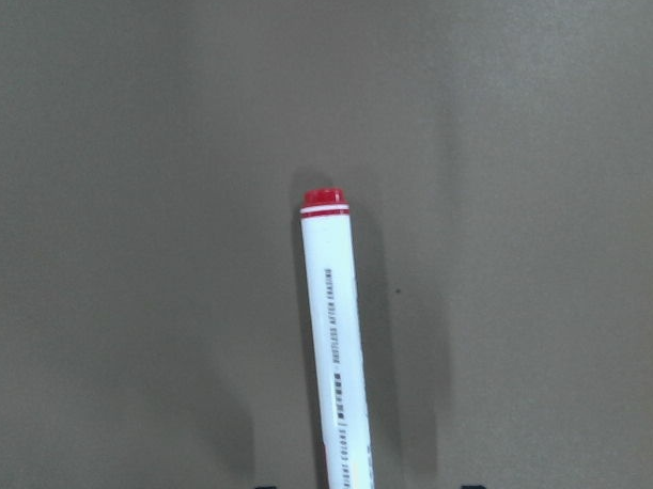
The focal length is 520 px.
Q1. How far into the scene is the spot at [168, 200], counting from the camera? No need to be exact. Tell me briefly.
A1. About 19 cm from the camera.

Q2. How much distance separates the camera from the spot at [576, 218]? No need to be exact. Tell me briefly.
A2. Somewhere near 17 cm.

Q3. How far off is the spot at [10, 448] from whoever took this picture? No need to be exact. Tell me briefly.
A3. Around 20 cm.

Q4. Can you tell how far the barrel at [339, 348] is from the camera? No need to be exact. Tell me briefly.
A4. Approximately 16 cm.

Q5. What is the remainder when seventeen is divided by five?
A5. The remainder is two.

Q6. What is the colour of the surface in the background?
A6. Greyish brown.

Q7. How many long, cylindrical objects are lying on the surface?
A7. One object.

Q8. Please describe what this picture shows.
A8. The picture shows a white marker with a red end and printed text along its side, lying on a plain, dull surface.

